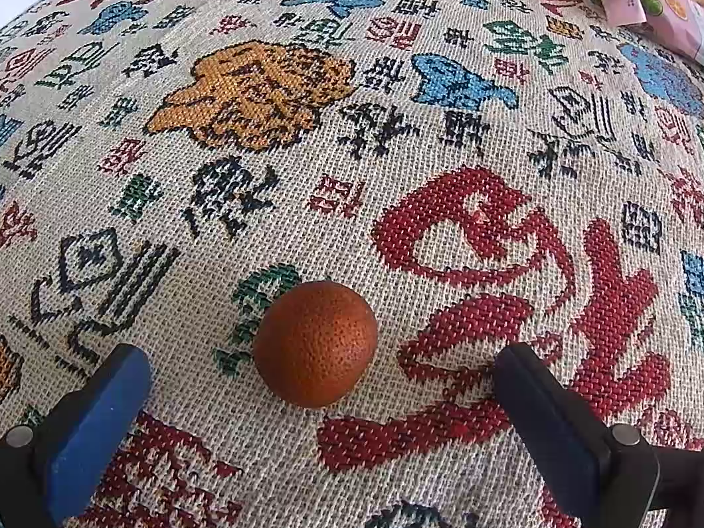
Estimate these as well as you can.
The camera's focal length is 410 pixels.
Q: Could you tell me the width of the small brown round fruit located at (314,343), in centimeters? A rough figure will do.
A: 3
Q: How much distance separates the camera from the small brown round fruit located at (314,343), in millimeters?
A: 89
